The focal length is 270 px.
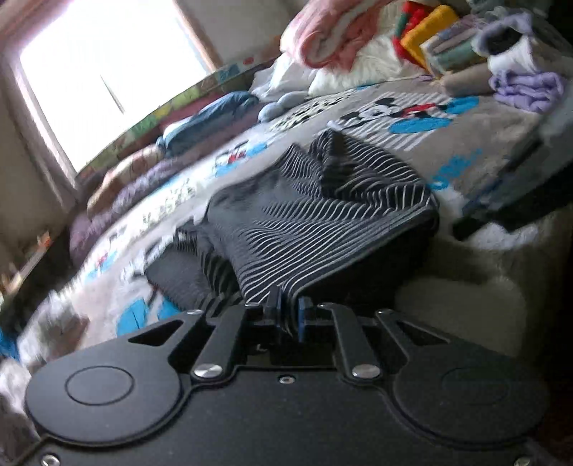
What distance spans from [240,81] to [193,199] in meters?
1.35

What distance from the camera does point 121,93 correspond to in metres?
1.44

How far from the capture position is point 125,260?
625 millimetres

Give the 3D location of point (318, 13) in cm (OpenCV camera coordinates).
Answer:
(12.5, -89.3, 82.6)

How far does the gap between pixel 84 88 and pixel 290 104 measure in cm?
153.5

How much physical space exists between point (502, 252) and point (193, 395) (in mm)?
238

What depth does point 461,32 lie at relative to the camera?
37.6cm

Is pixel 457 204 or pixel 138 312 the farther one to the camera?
pixel 138 312

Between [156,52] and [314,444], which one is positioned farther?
[156,52]

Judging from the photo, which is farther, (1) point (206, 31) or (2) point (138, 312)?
(1) point (206, 31)

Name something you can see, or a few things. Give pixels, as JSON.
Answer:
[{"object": "garment", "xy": [315, 215]}]

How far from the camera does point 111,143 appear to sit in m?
1.43

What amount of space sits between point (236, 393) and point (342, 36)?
1.15m

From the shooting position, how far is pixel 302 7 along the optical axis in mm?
1486

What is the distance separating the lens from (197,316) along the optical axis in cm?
8.9

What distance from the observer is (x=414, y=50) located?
0.53m

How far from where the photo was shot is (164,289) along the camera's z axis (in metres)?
0.36

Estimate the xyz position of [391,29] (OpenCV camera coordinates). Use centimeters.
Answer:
(37.7, -73.5, 71.8)
